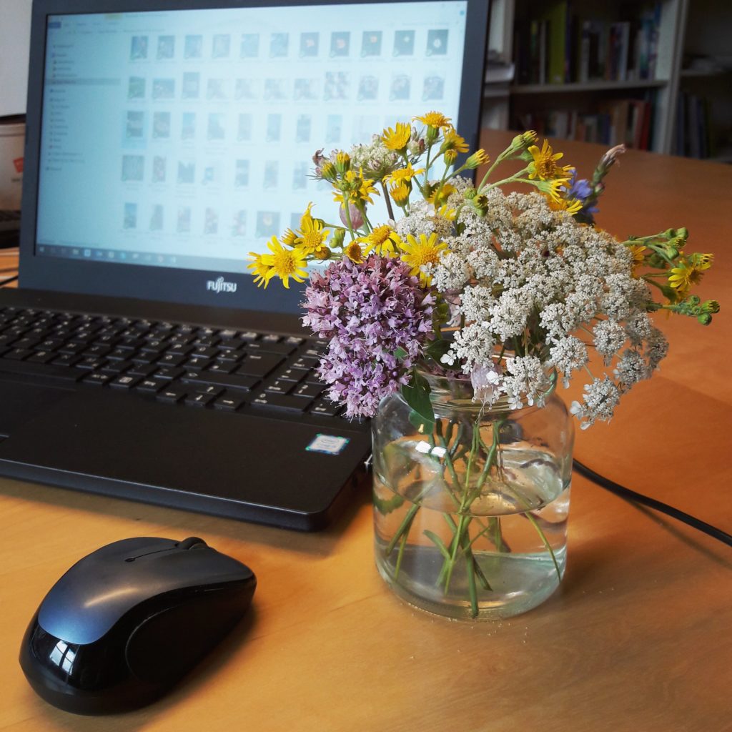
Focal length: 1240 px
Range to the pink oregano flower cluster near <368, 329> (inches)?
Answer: 17.2 in
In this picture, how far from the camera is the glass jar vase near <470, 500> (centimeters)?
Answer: 49.8 cm
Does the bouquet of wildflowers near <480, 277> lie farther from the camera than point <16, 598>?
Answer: no
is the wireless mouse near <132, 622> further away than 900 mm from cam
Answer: no
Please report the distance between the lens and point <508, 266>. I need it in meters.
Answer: 0.443 m
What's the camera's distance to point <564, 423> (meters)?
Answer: 0.509 m
